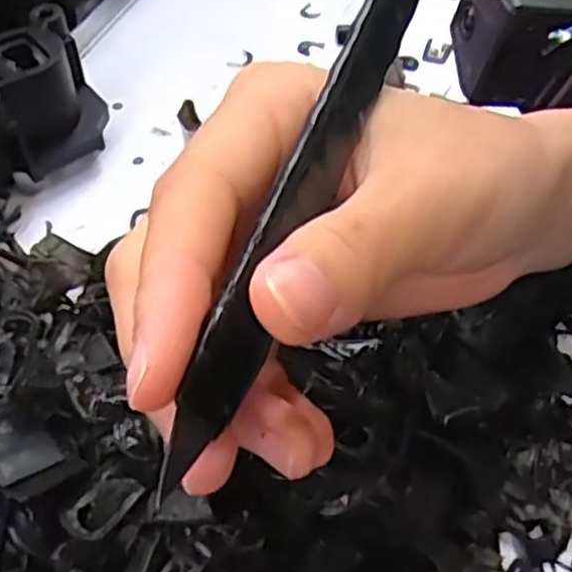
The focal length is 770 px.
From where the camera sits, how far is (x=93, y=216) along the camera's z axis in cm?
31.1

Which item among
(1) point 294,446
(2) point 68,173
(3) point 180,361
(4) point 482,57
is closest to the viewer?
(3) point 180,361

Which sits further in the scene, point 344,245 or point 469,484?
point 469,484

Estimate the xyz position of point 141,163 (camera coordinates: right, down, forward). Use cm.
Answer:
(-6.1, -5.2, 32.9)

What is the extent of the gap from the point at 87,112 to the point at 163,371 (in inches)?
9.48

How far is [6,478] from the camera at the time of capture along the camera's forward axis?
205mm

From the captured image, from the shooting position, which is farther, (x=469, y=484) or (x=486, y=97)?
(x=486, y=97)

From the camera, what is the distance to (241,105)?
0.485ft

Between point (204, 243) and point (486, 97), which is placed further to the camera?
point (486, 97)

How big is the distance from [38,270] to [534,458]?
0.560 feet

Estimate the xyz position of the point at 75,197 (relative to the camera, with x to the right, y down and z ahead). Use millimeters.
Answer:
(-86, -36, 317)

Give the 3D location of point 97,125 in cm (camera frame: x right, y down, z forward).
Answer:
(-8.0, -6.8, 32.7)

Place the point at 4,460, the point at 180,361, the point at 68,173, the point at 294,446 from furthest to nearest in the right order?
1. the point at 68,173
2. the point at 4,460
3. the point at 294,446
4. the point at 180,361

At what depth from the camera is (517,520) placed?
0.217 metres

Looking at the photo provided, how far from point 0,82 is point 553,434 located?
22.5cm

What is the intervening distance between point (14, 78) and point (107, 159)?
0.056 m

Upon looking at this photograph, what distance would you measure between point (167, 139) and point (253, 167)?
0.208 metres

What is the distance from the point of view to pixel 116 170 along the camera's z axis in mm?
329

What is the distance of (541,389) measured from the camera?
241 millimetres

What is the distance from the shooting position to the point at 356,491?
19.8 centimetres

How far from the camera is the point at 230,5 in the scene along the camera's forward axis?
40.5 cm

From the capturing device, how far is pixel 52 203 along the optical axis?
314 millimetres

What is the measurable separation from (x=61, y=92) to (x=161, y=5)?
13.2 centimetres
